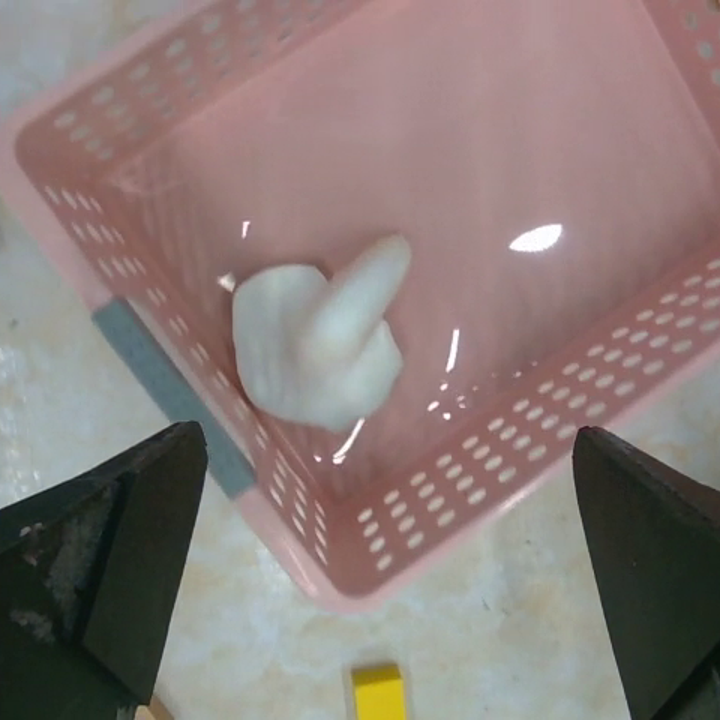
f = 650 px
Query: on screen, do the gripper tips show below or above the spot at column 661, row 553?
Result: Above.
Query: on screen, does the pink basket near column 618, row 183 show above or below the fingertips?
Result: Above.
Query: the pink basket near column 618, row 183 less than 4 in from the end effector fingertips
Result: No.
